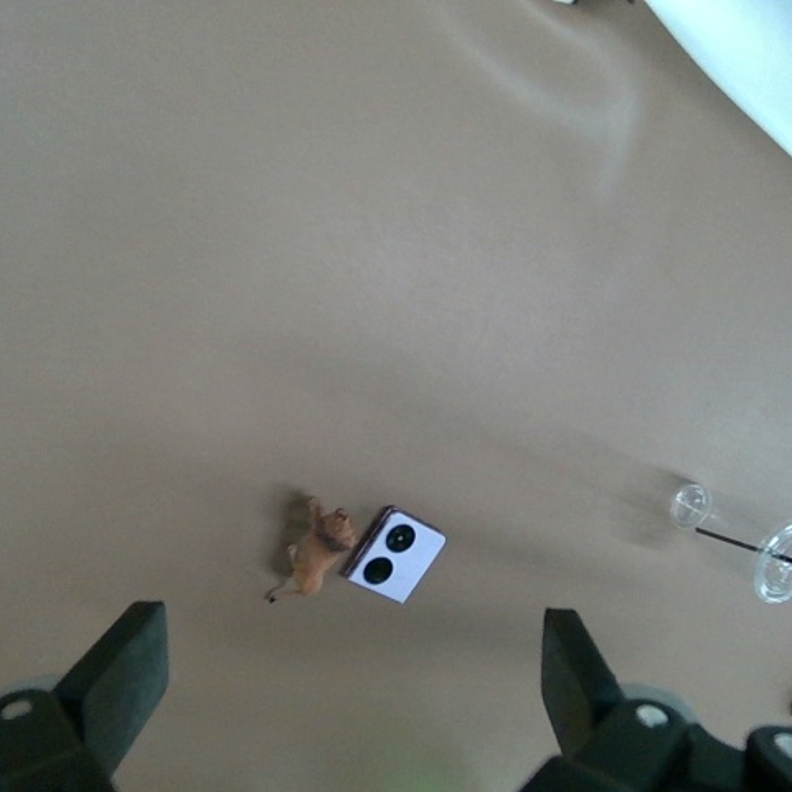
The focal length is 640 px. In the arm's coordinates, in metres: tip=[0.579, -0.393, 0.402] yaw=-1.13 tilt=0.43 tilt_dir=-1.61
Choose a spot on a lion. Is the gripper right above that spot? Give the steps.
Lion: at (311, 555)
Going straight down, the gripper lands at: (197, 356)
Offset right in the image ≈ 0.078 m
Offset up in the image ≈ -0.185 m
Image right, in the arm's axes = (cos(yaw), sin(yaw)) = (cos(-1.13), sin(-1.13)) = (0.427, -0.904)
Image up, in the arm's axes = (-sin(yaw), cos(yaw)) = (0.904, 0.427)
Move = offset right × image right + offset up × image up = 0.078 × (0.427, -0.904) + (-0.185) × (0.904, 0.427) = (-0.134, -0.150) m
Goal = tip + move = (0.579, -0.393) + (-0.134, -0.150) = (0.445, -0.543) m
Distance to move = √((-0.134)² + (-0.150)²) = 0.201 m
Lined up (within 0.02 m)? 0.201 ≥ 0.02, so no
